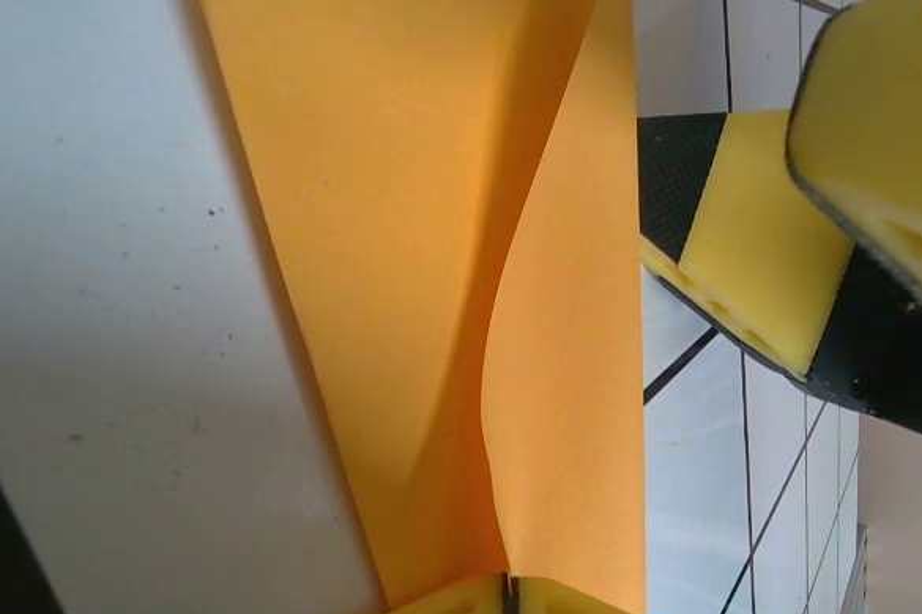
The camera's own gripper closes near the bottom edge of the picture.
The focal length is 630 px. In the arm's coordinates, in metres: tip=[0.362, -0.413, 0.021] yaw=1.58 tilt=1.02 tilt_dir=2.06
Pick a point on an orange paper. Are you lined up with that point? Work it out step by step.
Orange paper: at (443, 145)
Going straight down, the gripper lands at: (464, 594)
Gap right in the picture ≈ -0.009 m
Gap up in the picture ≈ 0.067 m
Picture right, in the arm's axes = (cos(yaw), sin(yaw)) = (cos(1.58), sin(1.58)) = (-0.009, 1.000)
Picture up, in the arm's axes = (-sin(yaw), cos(yaw)) = (-1.000, -0.009)
Move = gap right * picture right + gap up * picture up = -0.009 * (-0.009, 1.000) + 0.067 * (-1.000, -0.009) = (-0.067, -0.010) m
Goal = tip + move = (0.362, -0.413) + (-0.067, -0.010) = (0.295, -0.423) m
Distance to move = sqrt((-0.067)^2 + (-0.010)^2) = 0.068 m
Lined up (within 0.02 m)? 0.068 >= 0.02, so no
